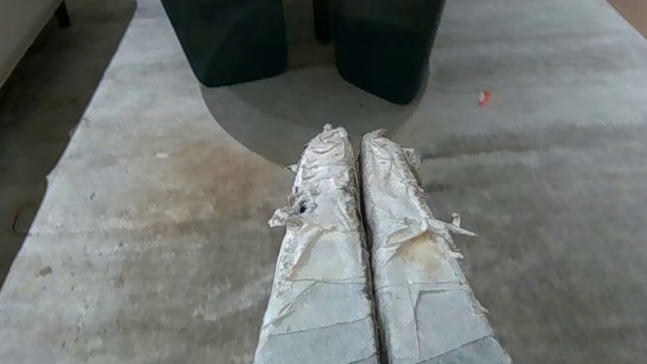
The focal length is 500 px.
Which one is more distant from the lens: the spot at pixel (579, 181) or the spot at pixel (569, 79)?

spot at pixel (569, 79)

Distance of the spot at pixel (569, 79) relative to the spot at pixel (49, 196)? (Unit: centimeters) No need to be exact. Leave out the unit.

124

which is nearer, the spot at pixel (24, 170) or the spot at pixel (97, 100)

spot at pixel (24, 170)

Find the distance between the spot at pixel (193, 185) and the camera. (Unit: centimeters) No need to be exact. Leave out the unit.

103

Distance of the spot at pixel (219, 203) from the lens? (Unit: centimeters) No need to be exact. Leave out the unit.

99

